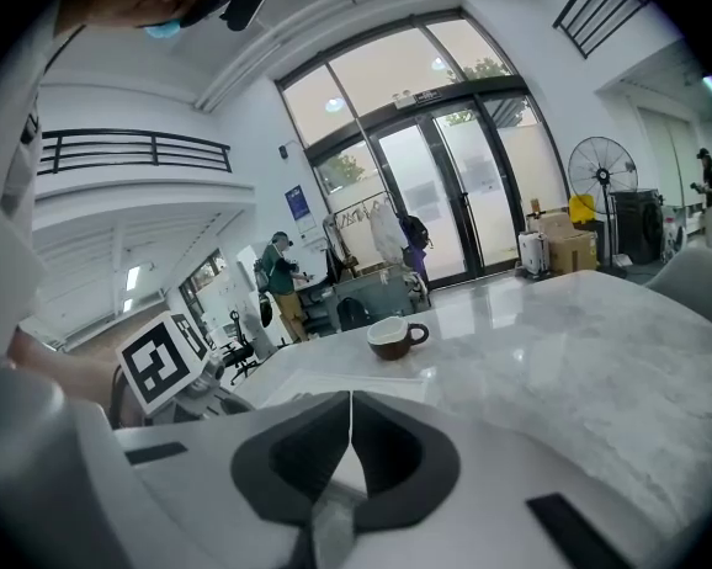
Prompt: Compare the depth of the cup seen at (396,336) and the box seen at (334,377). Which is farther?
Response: the cup

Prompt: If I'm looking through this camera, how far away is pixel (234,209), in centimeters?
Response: 263.8 cm

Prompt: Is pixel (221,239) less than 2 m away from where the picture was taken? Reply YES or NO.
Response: NO

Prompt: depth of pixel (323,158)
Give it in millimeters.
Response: 2538 mm

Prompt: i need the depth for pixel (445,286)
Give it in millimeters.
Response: 2627 mm

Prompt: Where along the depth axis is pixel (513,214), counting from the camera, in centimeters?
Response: 205.5 cm

